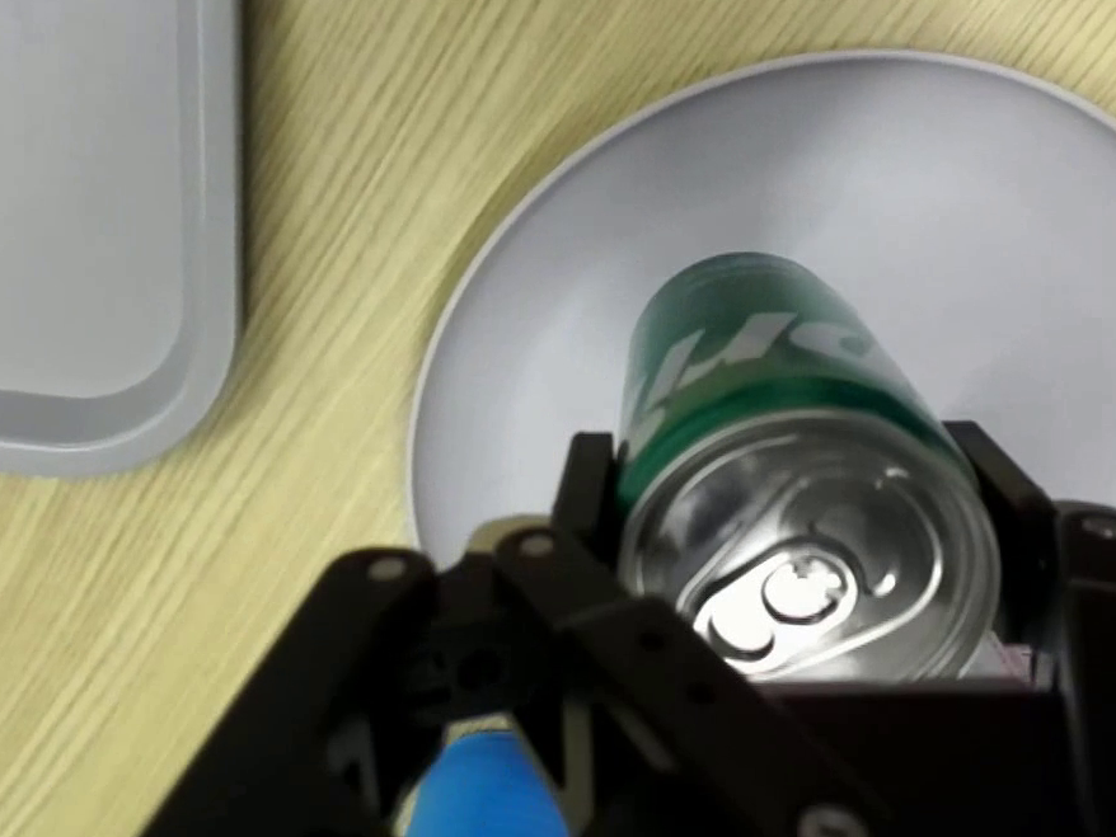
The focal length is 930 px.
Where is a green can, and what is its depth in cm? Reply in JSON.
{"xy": [791, 440], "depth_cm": 13.2}
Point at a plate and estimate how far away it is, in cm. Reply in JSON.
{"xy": [1065, 211], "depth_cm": 27.3}
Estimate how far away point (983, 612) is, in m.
0.135
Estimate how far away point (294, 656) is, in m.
0.099
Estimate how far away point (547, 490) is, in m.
0.303
